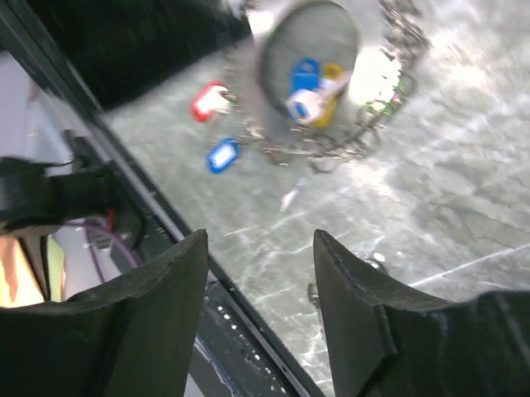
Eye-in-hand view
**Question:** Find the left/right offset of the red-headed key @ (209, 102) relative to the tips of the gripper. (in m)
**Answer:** Left 0.058m

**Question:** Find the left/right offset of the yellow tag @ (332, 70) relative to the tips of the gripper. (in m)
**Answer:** Right 0.050m

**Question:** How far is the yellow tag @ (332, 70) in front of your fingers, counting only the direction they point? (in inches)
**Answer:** 5.7in

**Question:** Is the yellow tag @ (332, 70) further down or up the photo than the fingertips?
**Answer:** Up

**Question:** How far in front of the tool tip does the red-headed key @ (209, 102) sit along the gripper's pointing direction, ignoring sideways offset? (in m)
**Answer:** 0.197m

